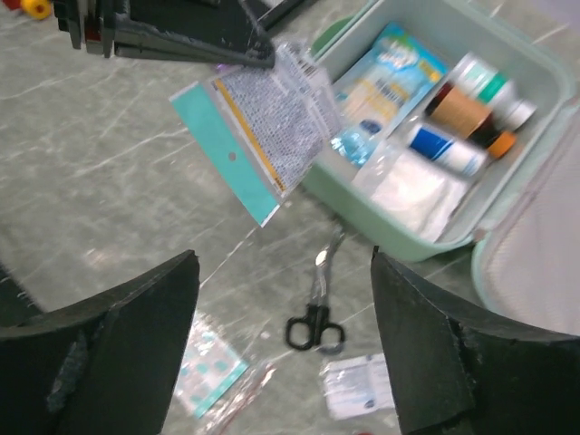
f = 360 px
(1) gap between jaw tips and the brown bottle in m? Answer in a sentence.
Solution: From the fingertips, the distance to the brown bottle comes to 0.329 meters.
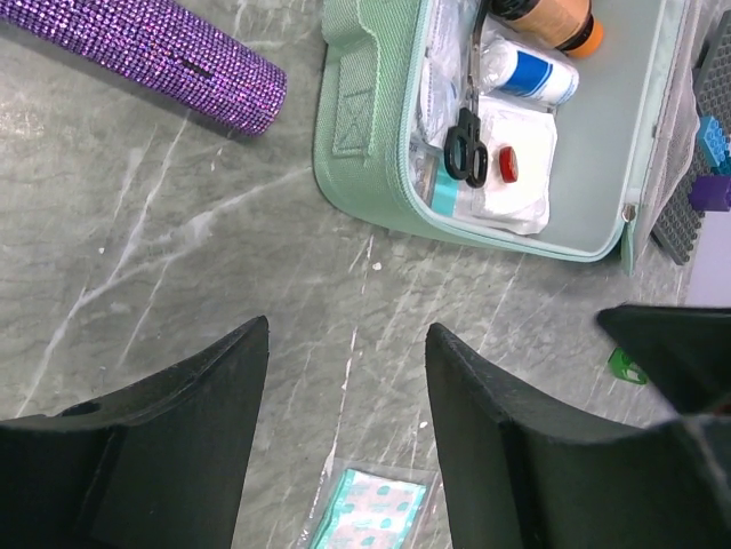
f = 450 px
(2) gap between jaw tips and the bottle seen at x=516, y=69 in m? Answer in a sentence.
Solution: From the fingertips, the distance to the bottle seen at x=516, y=69 comes to 0.249 meters.
